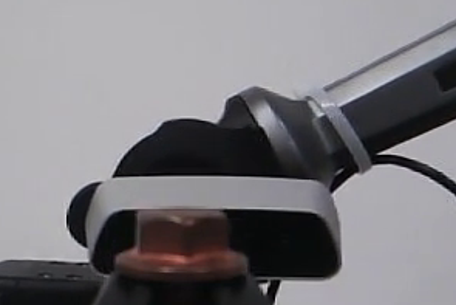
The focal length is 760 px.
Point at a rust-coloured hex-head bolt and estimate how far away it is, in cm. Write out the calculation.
Pixel: (183, 245)
Opposite edges: (181, 209), (181, 281)
Size in pixels = 281 - 209 = 72 px
Physical size ≈ 1.1 cm
Depth = focal length · physical size / size in pixels = 760 · 1.1 / 72 = 11.6 cm
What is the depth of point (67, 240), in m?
0.784
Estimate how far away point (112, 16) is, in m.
0.765
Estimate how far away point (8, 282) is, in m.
0.257
